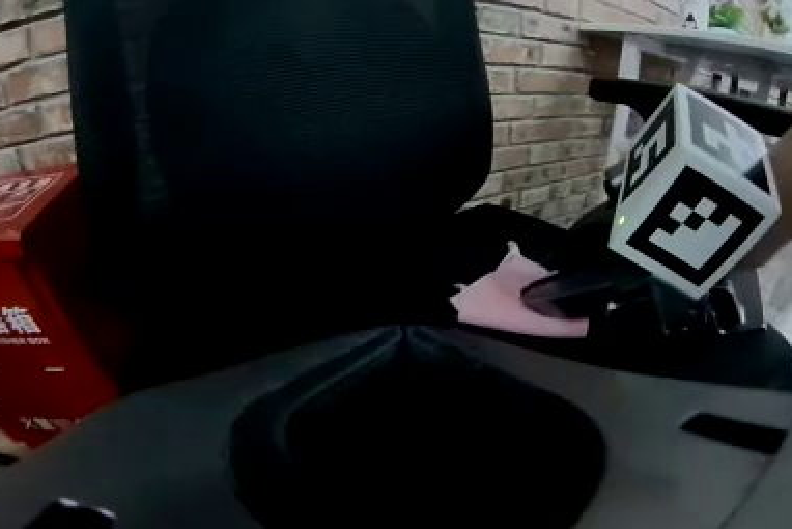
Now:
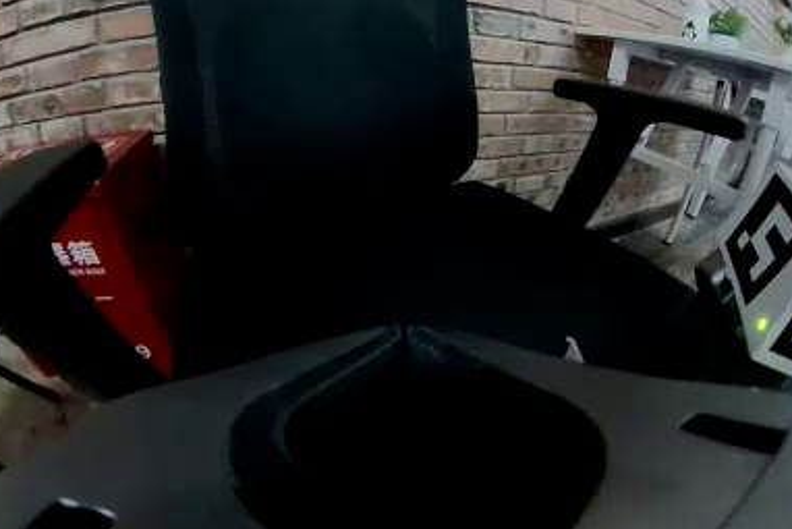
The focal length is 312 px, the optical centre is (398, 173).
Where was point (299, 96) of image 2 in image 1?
[266, 112]
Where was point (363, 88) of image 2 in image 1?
[352, 98]
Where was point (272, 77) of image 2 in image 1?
[227, 88]
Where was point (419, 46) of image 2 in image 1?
[421, 43]
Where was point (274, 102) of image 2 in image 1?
[231, 122]
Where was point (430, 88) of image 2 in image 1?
[436, 95]
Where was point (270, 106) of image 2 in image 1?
[226, 129]
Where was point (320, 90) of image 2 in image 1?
[294, 102]
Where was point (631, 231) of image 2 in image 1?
hidden
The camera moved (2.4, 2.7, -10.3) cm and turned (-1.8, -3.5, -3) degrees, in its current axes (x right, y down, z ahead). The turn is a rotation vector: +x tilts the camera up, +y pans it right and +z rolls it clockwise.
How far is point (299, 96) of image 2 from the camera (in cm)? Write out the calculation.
Same point in image 1: (266, 112)
Lens distortion: small
Without the rotation = (266, 112) rotated by (1.8, 3.5, 3) degrees = (291, 97)
Parallax in x = 291 - 299 = -8 px, too small to triangulate
Depth by eye ≈ 37.7 cm
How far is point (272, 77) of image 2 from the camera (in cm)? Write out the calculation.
Same point in image 1: (227, 88)
Lens distortion: too large to triangulate
Depth by eye ≈ 35.9 cm
